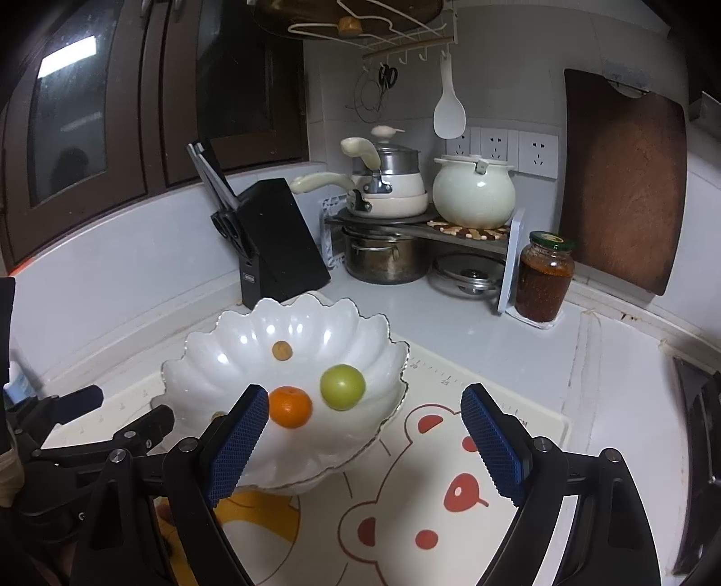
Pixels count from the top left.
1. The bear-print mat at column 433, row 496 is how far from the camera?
20.6 centimeters.
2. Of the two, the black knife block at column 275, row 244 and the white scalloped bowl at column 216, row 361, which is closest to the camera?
The white scalloped bowl.
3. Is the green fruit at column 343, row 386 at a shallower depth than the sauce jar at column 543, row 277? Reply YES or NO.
YES.
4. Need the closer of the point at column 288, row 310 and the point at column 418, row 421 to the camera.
The point at column 418, row 421.
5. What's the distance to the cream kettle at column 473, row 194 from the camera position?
41.1 centimeters.
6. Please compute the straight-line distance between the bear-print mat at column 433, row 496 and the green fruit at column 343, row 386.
14.1 centimeters.
